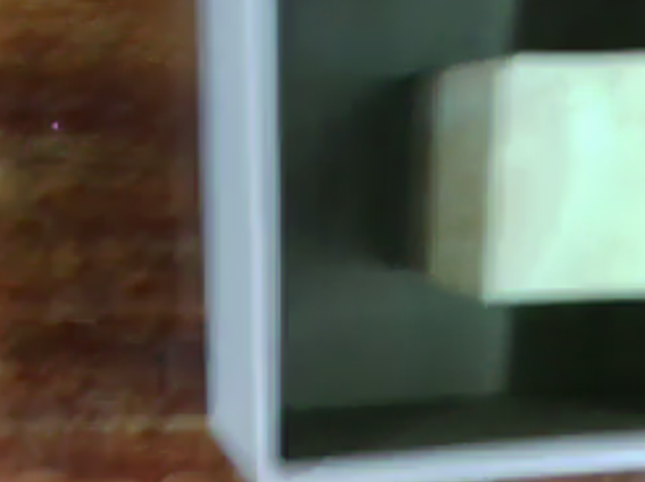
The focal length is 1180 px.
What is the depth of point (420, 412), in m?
0.355
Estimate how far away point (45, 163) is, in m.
0.343
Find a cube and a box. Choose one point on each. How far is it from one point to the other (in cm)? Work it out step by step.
Cube: pixel (583, 176), depth ≈ 29.9 cm
Box: pixel (237, 184), depth ≈ 29.9 cm
Difference in the image plane ≈ 8.7 cm
Depth difference = 29.9 - 29.9 = 0.0 cm
Straight-line distance = √(difference in the image plane² + depth difference²) = √(8.7² + 0.0²) = 8.7 cm
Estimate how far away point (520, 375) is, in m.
0.370
